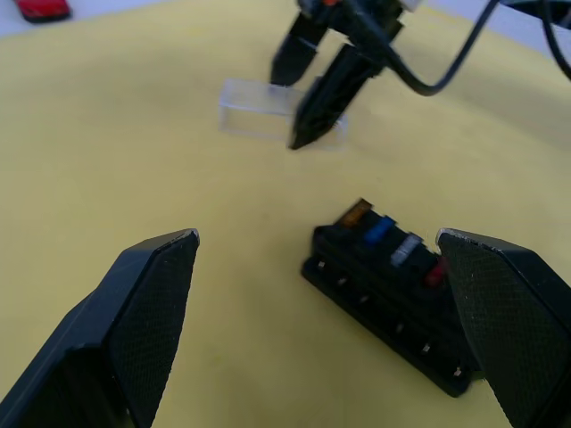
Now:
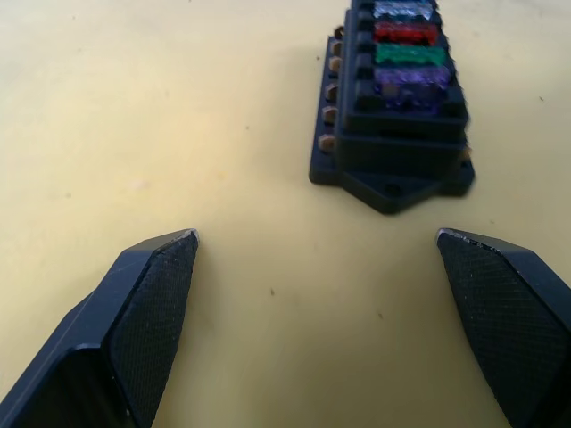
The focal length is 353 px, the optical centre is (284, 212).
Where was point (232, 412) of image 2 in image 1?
out of view
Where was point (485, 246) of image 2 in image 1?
on the gripper
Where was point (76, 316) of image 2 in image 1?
on the gripper
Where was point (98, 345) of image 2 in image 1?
on the gripper
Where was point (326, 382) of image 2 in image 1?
out of view
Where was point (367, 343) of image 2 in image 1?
out of view
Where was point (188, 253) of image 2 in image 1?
on the gripper
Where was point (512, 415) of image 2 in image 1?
on the gripper
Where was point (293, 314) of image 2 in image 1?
out of view
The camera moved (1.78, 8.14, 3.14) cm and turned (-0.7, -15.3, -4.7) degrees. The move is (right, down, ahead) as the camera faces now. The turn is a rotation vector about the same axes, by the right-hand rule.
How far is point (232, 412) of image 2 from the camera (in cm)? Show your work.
Same point in image 1: out of view, so can't triangulate
Estimated depth ≈ 8.1 cm
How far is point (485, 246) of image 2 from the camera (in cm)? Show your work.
Same point in image 1: it moves with the camera, so can't triangulate
Estimated depth ≈ 7.8 cm
